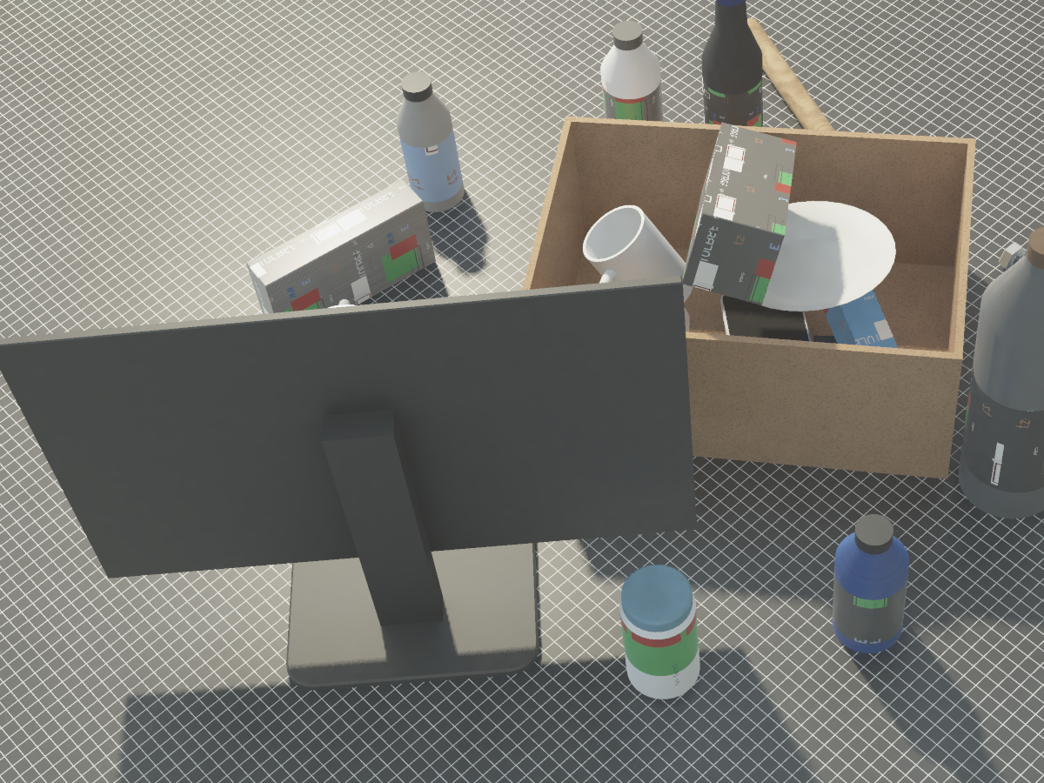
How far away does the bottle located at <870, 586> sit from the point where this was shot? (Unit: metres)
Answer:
1.49 m
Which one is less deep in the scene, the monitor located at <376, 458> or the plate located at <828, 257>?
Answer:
The monitor
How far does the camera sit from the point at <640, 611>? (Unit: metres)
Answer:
1.47 m
